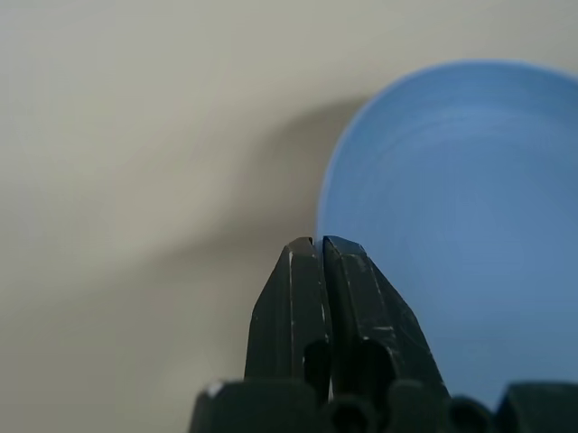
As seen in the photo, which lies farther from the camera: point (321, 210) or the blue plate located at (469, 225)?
The blue plate located at (469, 225).
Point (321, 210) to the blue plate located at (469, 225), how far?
6.2 centimetres.
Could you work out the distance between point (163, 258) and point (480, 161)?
13.1 centimetres.
